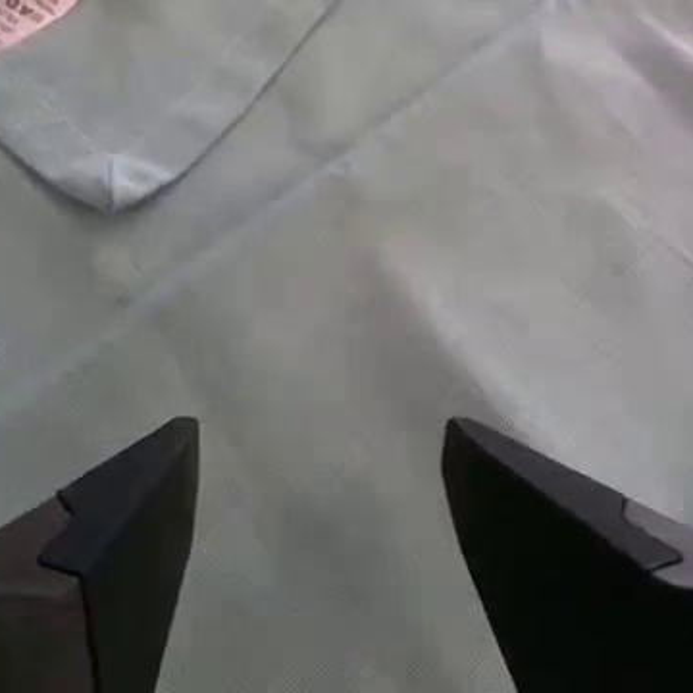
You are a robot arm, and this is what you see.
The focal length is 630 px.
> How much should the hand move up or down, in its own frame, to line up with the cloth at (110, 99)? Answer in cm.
6.0 cm up
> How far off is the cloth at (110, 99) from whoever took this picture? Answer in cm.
about 15.4 cm
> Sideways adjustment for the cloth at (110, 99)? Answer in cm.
5.3 cm to the left
